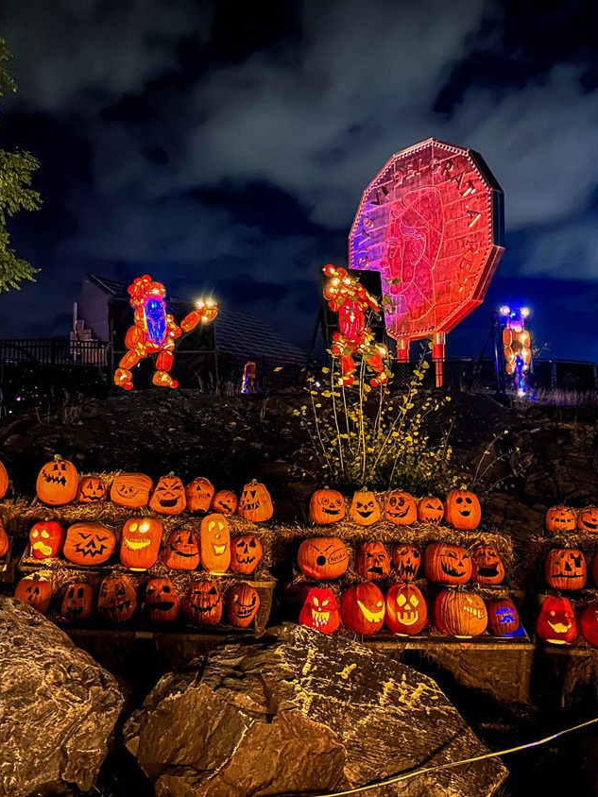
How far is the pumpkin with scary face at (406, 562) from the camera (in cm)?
528.5
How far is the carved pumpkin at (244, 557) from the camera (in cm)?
514.8
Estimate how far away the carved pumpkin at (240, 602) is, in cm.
478.5
